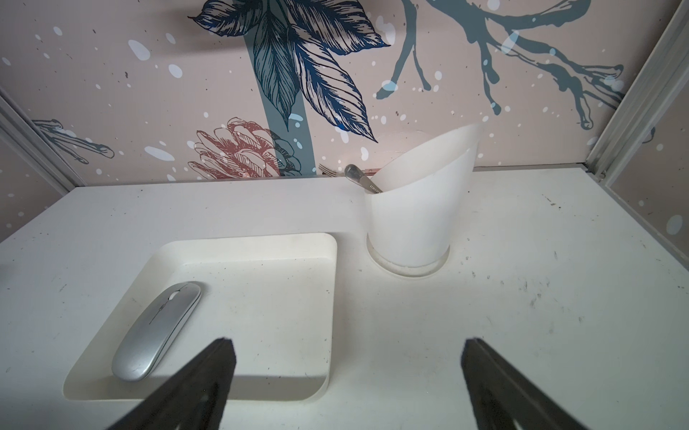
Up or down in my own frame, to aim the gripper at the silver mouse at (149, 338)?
down
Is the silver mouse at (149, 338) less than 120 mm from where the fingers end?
no
